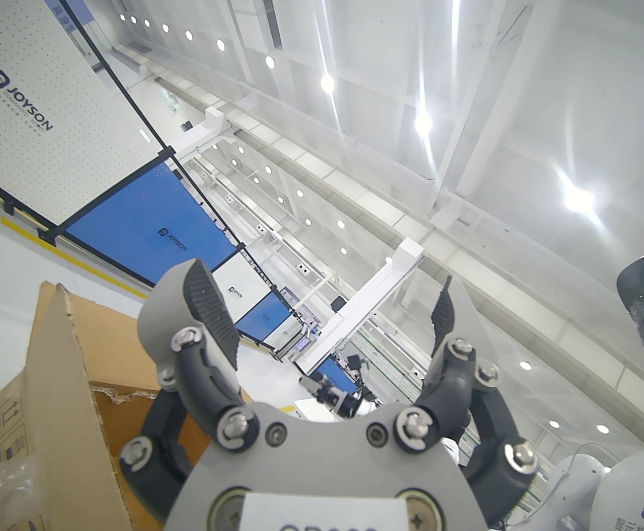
Q: I'd like the distance from the camera to the surface at (387, 332). (in m)
A: 10.5m.
Q: Depth check: which is nearer the camera, the surface at (468, 133) or the surface at (140, 175)?
A: The surface at (140, 175).
Q: Can you measure the surface at (328, 8) to the surface at (140, 175), in m?
A: 8.8m.
Q: What's the range from the camera to the surface at (328, 8), in m?
A: 6.8m.
Q: Estimate the real-world distance between the surface at (502, 58) and the surface at (224, 71). (in m)
A: 11.6m.
Q: Compare the surface at (83, 119) with the surface at (224, 71): which one is closer to the camera?
A: The surface at (83, 119).
Q: How far would I have to move to get from the surface at (468, 133) to the surface at (387, 332) in a straight line, in m?
A: 7.9m.
